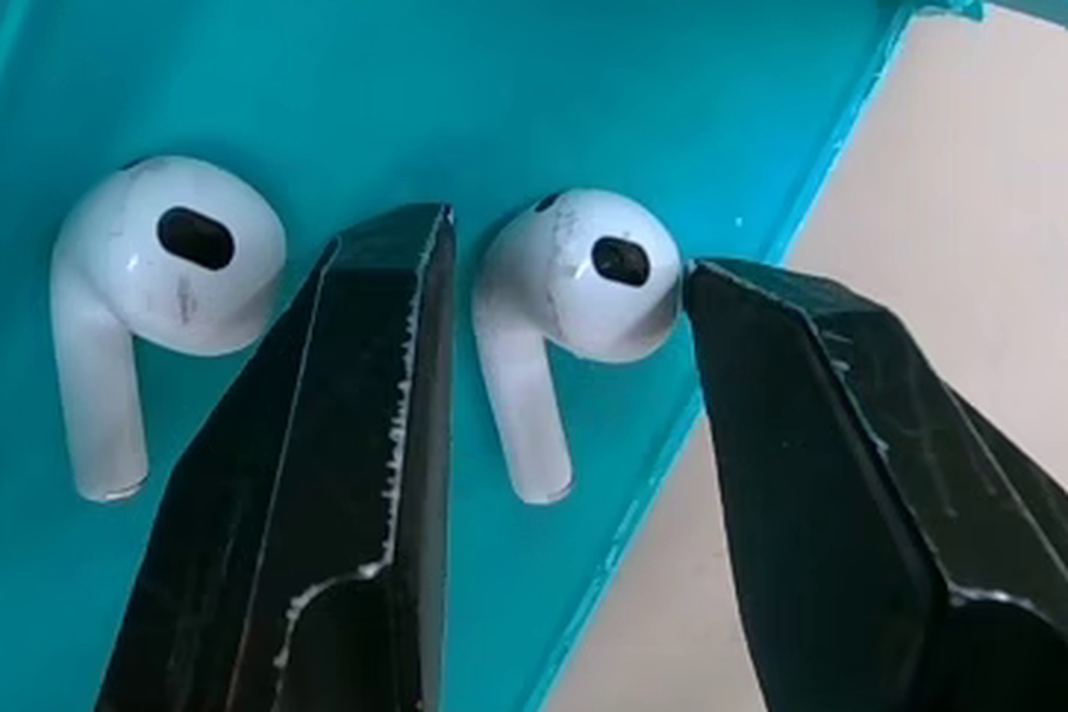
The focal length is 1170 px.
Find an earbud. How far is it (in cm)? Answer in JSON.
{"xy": [169, 254], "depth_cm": 8.6}
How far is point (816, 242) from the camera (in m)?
0.120
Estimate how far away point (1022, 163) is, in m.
0.123
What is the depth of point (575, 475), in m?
0.118
